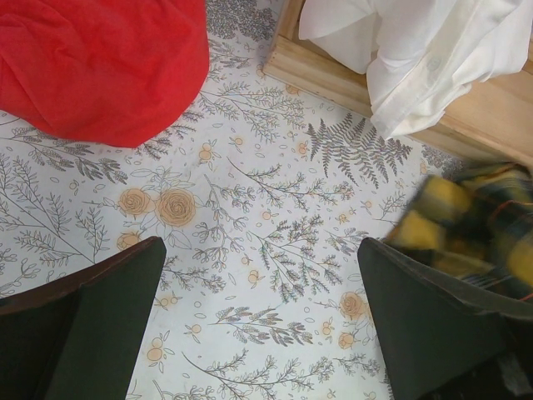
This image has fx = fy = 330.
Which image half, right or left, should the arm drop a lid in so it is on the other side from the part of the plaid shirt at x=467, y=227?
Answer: left
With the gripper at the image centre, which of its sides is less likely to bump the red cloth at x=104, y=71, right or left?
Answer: right
